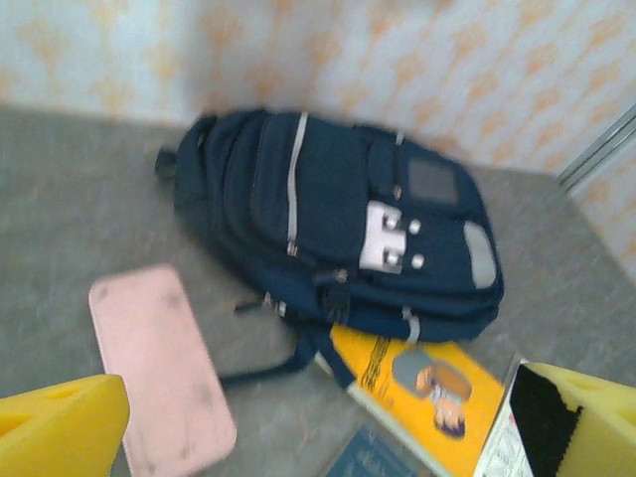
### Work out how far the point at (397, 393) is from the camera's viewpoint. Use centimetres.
43.4 centimetres

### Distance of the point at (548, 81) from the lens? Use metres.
0.668 metres

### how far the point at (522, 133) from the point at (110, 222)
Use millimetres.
739 millimetres

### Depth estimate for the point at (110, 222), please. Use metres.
0.476 metres

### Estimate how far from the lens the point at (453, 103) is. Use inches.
26.6 inches

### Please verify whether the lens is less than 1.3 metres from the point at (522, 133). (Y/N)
Y

